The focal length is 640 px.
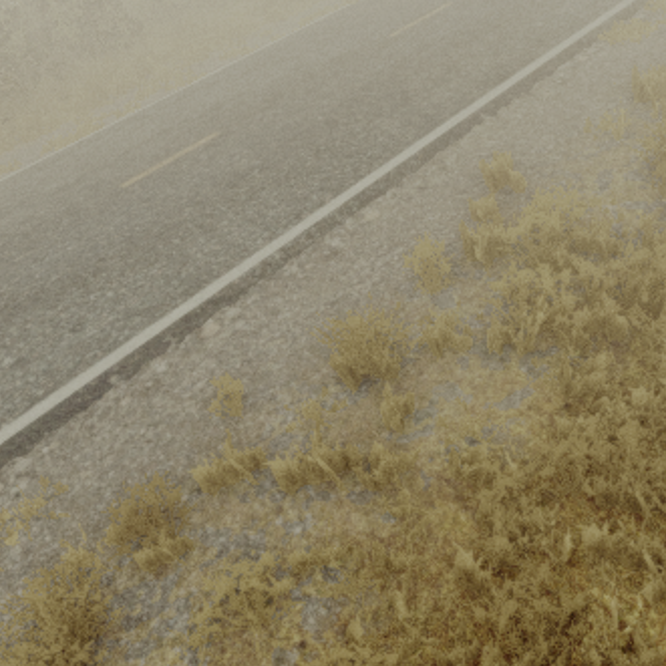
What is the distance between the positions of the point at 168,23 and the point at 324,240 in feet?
53.8

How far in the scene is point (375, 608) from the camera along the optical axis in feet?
13.9

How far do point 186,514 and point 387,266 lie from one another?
3.20m

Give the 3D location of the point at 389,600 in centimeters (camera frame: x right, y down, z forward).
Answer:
(38, 168, 425)

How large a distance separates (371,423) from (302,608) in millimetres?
1462

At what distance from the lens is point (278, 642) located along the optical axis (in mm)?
4234

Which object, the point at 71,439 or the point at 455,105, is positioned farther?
the point at 455,105

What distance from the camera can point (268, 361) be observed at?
620cm

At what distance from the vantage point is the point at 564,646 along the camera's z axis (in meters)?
3.62

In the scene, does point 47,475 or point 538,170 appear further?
point 538,170

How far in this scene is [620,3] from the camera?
10.1m

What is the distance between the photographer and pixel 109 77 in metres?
15.6

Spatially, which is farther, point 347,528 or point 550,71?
point 550,71

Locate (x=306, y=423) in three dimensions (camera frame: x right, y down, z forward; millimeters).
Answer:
(-191, 722, 5452)

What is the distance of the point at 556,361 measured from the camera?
5.17 metres

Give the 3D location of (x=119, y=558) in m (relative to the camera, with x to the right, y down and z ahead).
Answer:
(-1.53, 1.62, 5.06)

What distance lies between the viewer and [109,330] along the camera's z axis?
7089 millimetres

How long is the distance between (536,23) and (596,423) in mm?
8539

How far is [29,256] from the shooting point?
29.2 ft

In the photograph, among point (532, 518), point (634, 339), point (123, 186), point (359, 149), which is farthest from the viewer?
point (123, 186)

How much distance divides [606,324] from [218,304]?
396cm

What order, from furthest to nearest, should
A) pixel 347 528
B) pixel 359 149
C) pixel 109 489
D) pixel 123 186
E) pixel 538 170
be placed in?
pixel 123 186, pixel 359 149, pixel 538 170, pixel 109 489, pixel 347 528

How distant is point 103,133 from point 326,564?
10599 millimetres
